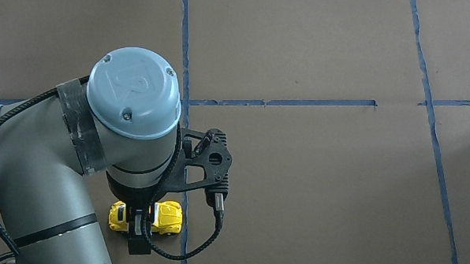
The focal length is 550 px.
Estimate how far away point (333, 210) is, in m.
0.83
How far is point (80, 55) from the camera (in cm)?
93.1
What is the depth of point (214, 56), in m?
0.93
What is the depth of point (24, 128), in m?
0.45
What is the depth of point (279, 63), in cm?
92.7
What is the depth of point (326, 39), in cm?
94.3
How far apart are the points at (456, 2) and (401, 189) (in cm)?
37.9
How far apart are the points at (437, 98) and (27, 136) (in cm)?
70.5
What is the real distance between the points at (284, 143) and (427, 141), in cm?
22.8
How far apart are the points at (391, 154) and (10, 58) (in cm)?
64.4
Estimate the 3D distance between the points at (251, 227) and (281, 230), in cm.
4.5
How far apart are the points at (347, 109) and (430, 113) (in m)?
0.14
